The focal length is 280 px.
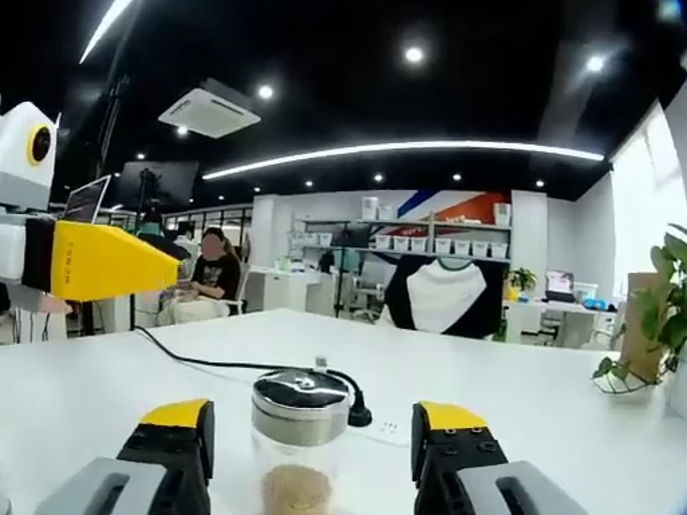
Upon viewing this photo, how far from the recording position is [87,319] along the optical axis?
0.538 meters

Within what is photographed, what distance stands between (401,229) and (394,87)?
286.9 cm

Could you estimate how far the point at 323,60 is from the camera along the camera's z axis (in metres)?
2.352

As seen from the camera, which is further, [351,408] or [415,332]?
[415,332]

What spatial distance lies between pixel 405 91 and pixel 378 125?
870 mm

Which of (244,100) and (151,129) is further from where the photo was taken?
(151,129)

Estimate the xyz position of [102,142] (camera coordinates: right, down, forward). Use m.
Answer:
(-0.679, -0.358, 0.543)

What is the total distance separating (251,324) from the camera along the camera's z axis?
29.42 inches

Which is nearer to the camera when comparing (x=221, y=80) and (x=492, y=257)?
(x=221, y=80)

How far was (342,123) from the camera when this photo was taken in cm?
366.7

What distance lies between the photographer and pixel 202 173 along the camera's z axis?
492.5 cm

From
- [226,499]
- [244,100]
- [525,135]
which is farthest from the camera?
[525,135]

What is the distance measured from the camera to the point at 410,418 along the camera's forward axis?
319 mm

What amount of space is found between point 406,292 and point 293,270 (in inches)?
128.49

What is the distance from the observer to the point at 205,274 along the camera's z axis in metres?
1.994

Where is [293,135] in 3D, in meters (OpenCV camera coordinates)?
(-0.719, -1.890, 4.023)

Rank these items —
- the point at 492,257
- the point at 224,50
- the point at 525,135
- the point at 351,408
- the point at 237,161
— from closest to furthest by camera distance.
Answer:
the point at 351,408
the point at 224,50
the point at 525,135
the point at 492,257
the point at 237,161

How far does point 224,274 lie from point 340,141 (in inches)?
120.17

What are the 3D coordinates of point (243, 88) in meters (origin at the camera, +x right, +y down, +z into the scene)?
(-1.110, -2.019, 2.745)

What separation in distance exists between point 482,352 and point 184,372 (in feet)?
2.204

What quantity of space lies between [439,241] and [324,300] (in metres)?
2.246

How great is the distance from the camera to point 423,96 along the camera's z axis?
112.03 inches

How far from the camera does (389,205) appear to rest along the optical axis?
550.1cm
